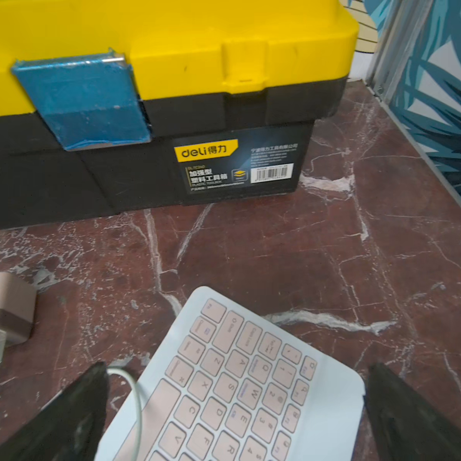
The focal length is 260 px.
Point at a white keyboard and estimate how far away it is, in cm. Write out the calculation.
Location: (245, 396)
Edge pixels: (142, 373), (357, 373)
Size in pixels = 357 - 142 = 215 px
Physical size ≈ 16.3 cm
Depth = focal length · physical size / size in pixels = 260 · 16.3 / 215 = 19.7 cm
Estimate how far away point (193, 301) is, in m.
0.23
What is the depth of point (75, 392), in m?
0.08
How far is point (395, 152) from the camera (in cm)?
32.6
